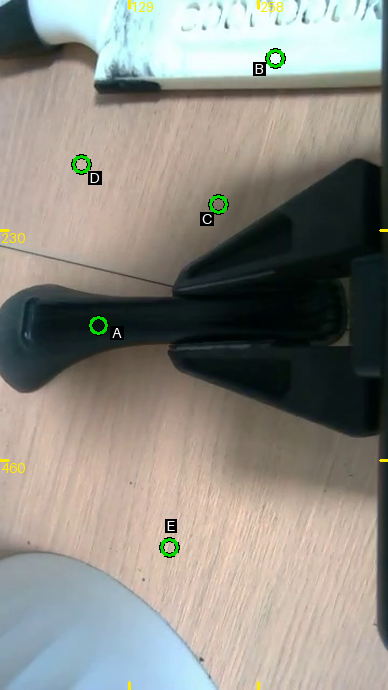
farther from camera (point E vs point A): Point E.
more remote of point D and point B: Point D.
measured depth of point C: 151 mm.
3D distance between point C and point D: 71 mm.
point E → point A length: 101 mm.
